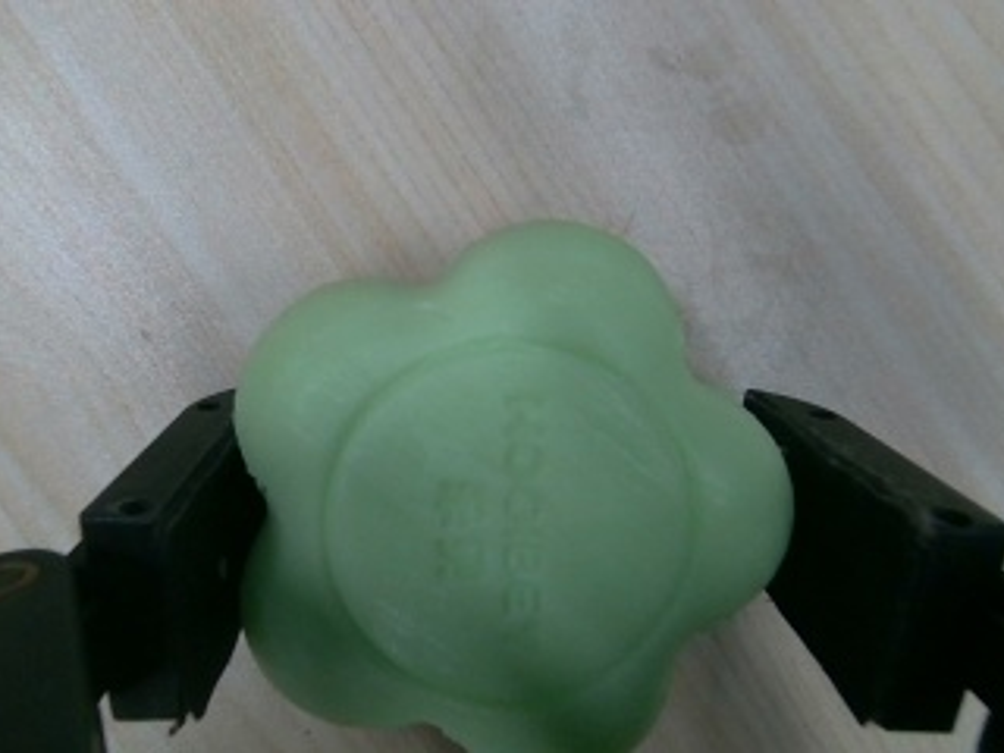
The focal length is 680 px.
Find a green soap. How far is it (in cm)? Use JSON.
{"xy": [531, 494], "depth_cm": 6.1}
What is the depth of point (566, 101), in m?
0.101
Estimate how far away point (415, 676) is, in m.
0.064
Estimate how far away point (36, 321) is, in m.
0.104
